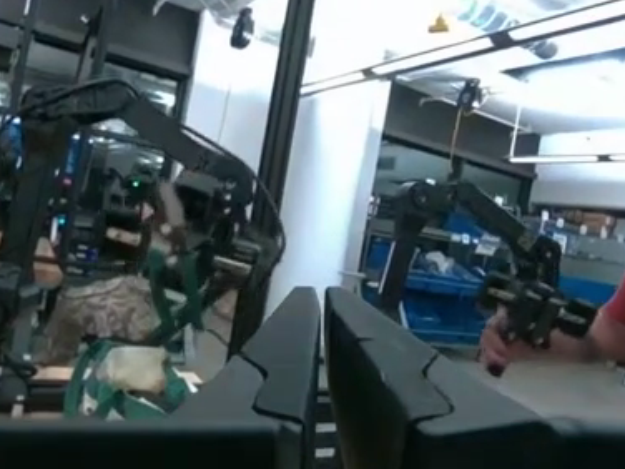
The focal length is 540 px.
(1) Would you say the spot at pixel (x=311, y=316) sits under 0.04 m away from the camera?
A. Yes B. No
Solution: B
(2) Would you say the spot at pixel (x=73, y=12) sits under 9 m away from the camera?
A. Yes B. No
Solution: A
(3) Would you say the spot at pixel (x=226, y=130) sits under 8 m away from the camera?
A. No B. Yes
Solution: B
(4) Would you say the spot at pixel (x=59, y=60) sits under 1.5 m away from the camera?
A. No B. Yes
Solution: A
(5) Would you say the spot at pixel (x=29, y=217) sits under 1.5 m away from the camera?
A. Yes B. No
Solution: A
